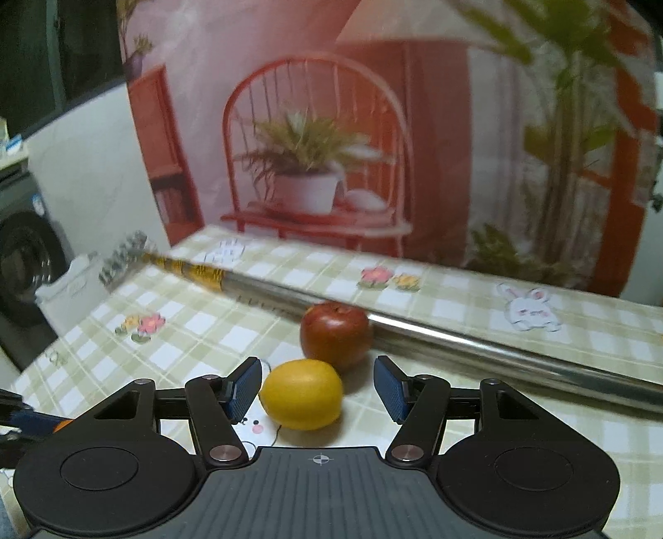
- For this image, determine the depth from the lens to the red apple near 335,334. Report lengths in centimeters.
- Its depth is about 24.2 cm.
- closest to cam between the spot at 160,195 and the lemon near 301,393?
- The lemon near 301,393 is closer.
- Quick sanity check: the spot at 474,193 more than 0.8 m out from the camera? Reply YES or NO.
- NO
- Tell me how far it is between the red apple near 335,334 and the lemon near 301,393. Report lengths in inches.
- Looks like 2.2 in.
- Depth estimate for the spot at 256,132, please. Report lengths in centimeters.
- I'd say 58.7 cm.
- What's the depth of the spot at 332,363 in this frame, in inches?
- 9.7 in, roughly.
